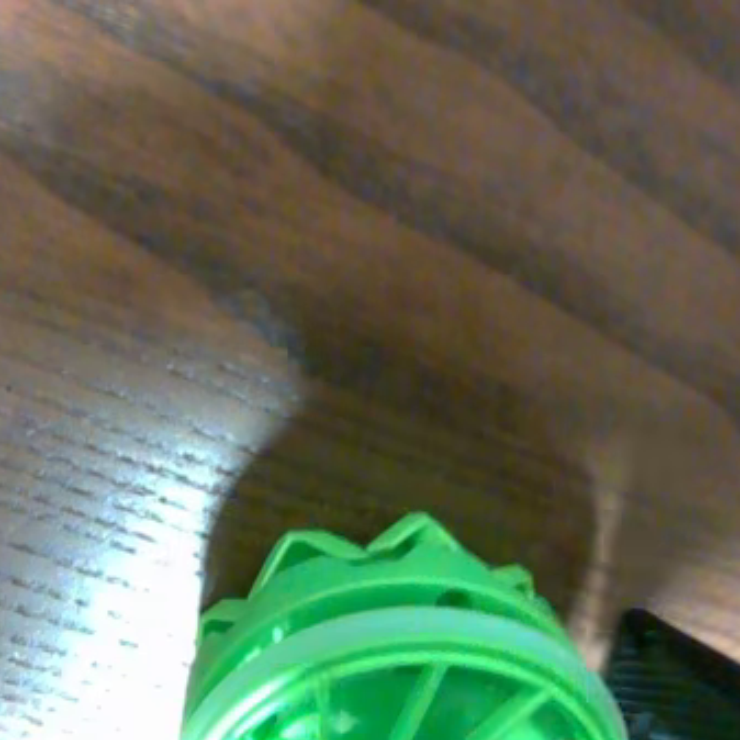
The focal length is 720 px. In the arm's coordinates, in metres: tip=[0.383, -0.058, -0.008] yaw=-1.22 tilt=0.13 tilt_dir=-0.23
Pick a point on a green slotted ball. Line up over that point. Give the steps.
Green slotted ball: at (402, 673)
Where the gripper would land: (267, 648)
Gap right in the image ≈ 0.012 m
Gap up in the image ≈ 0.013 m (measured parallel to the ground, though from here the point appears below the landing spot)
Image right, in the arm's axes = (cos(yaw), sin(yaw)) = (cos(-1.22), sin(-1.22)) = (0.344, -0.939)
Image up, in the arm's axes = (-sin(yaw), cos(yaw)) = (0.939, 0.344)
Move = gap right × image right + gap up × image up = 0.012 × (0.344, -0.939) + 0.013 × (0.939, 0.344) = (0.016, -0.007) m
Goal = tip + move = (0.383, -0.058) + (0.016, -0.007) = (0.399, -0.065) m
Distance to move = √(0.016² + (-0.007)²) = 0.017 m
Lined up already (within 0.02 m)? 0.017 < 0.02, so yes
